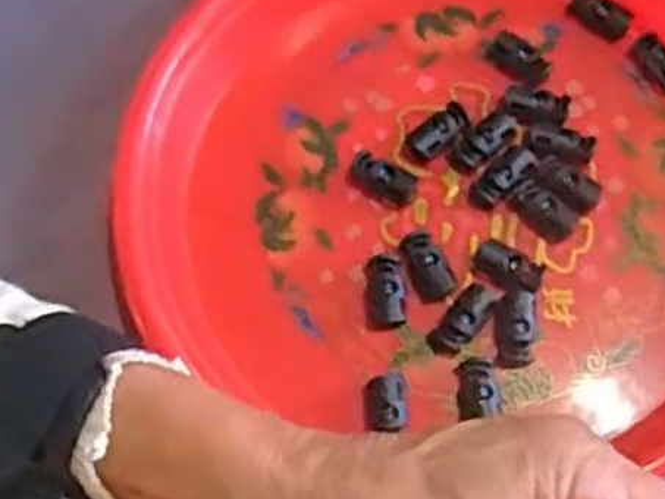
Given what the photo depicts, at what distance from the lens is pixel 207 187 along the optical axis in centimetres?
40.2

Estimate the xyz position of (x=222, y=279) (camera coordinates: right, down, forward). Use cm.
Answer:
(-4.2, 1.2, 39.3)

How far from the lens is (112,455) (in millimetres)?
266

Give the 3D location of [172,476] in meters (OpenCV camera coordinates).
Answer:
(-0.041, 0.059, 0.263)

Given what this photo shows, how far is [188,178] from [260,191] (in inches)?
1.13

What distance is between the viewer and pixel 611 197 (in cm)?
39.4

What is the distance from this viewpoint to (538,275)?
0.375 m

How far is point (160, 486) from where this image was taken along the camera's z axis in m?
0.267

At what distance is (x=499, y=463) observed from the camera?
23.8 centimetres

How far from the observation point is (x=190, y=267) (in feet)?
1.292

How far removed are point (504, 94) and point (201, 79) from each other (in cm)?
12.3

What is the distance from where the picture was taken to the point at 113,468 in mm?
268

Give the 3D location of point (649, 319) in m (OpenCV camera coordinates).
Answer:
(0.122, 0.027, 0.373)

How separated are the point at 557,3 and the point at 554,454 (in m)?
0.251

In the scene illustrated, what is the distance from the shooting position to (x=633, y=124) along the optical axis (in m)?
0.407

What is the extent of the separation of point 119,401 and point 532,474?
0.108 m

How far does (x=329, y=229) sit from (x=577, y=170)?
101 mm
